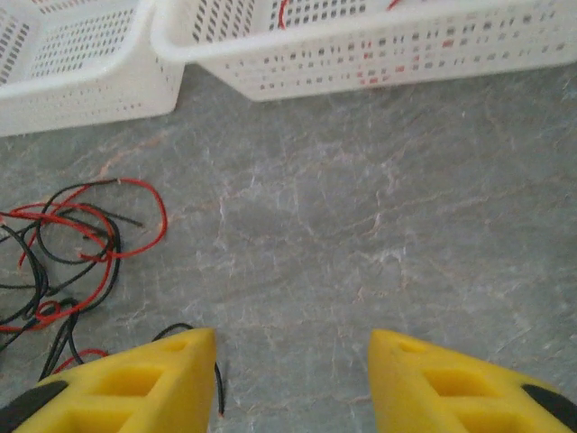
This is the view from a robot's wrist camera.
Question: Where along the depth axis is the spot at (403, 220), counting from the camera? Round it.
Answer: 26cm from the camera.

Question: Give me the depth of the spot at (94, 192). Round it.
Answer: 37cm or so.

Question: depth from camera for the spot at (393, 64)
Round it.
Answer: Looks like 26cm.

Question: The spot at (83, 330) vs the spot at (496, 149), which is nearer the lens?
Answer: The closer one is the spot at (496, 149).

